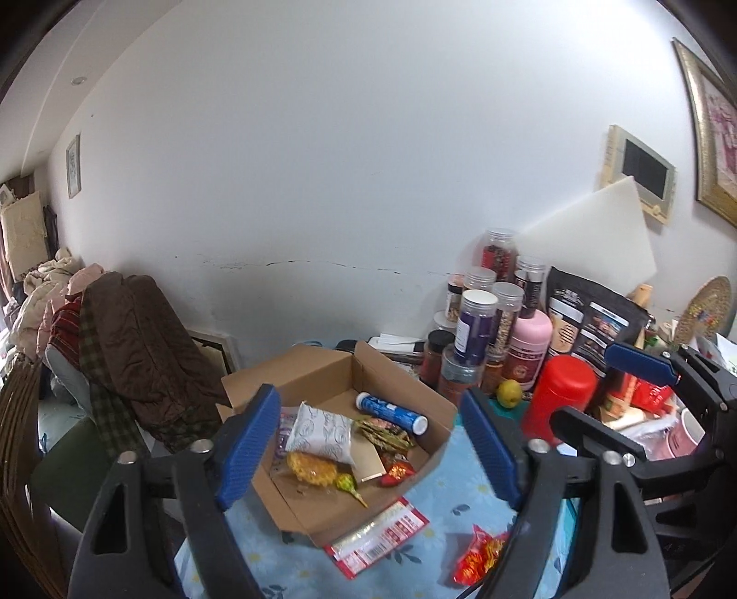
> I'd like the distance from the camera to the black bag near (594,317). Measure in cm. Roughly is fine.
39 cm.
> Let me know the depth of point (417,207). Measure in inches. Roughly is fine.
22 in.
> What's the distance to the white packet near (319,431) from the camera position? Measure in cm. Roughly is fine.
35 cm.
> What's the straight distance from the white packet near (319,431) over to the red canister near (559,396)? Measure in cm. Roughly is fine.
36 cm.
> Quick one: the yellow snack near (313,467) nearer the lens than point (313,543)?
No.
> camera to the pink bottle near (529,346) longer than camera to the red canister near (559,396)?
Yes.
